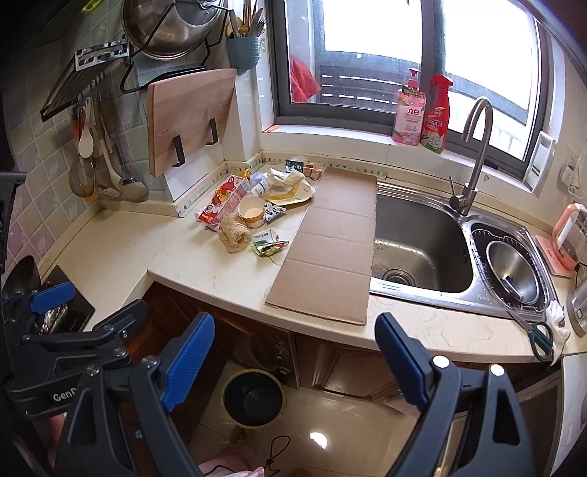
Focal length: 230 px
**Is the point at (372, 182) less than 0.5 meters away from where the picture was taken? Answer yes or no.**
No.

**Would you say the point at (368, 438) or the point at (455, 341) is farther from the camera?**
Of the two, the point at (368, 438) and the point at (455, 341), the farther is the point at (368, 438).

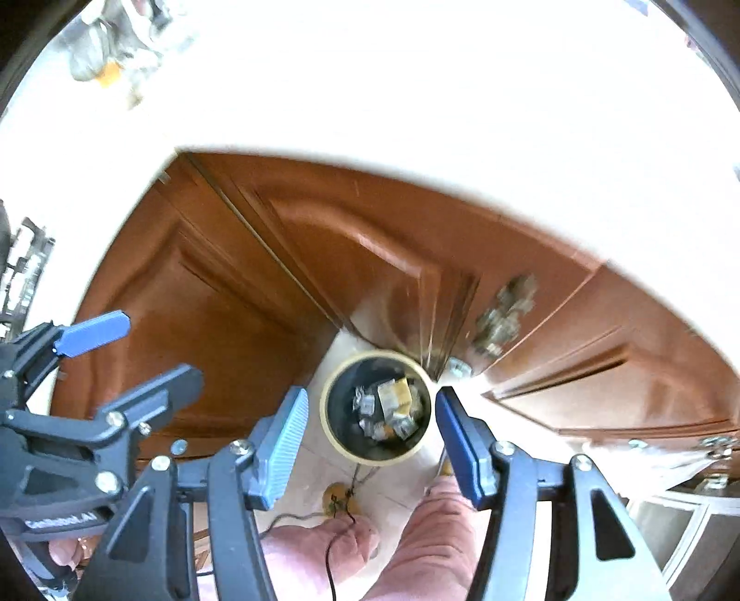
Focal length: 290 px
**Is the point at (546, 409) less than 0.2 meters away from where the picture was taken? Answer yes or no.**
No.

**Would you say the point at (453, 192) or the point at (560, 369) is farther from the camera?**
Of the two, the point at (453, 192) and the point at (560, 369), the farther is the point at (560, 369).

